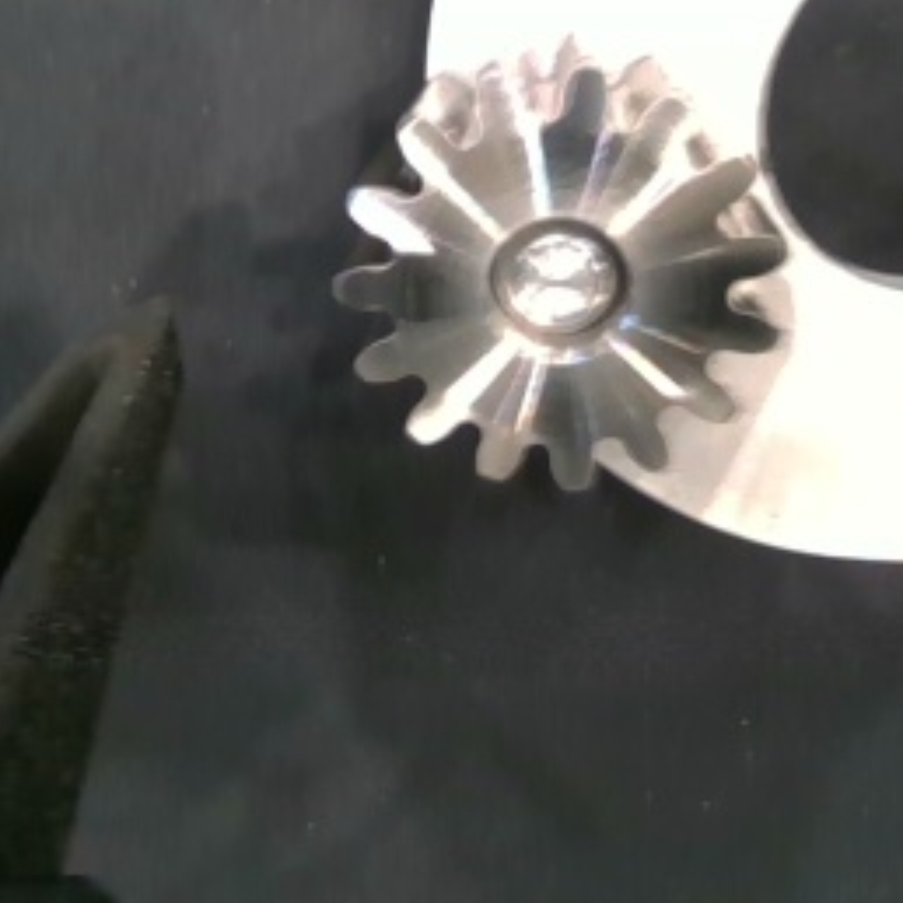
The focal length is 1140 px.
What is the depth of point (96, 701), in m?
0.095
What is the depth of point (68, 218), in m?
0.172
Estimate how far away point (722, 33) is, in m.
0.145
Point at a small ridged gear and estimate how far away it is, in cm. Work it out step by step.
Position in the image: (575, 236)
Opposite edges: (387, 313), (764, 219)
Size in the image = √((764 - 387)² + (313 - 219)²) = 389 px
True size ≈ 4.6 cm
Distance from the camera = focal length × true size / size in the image = 1140 × 4.6 / 389 = 13.5 cm
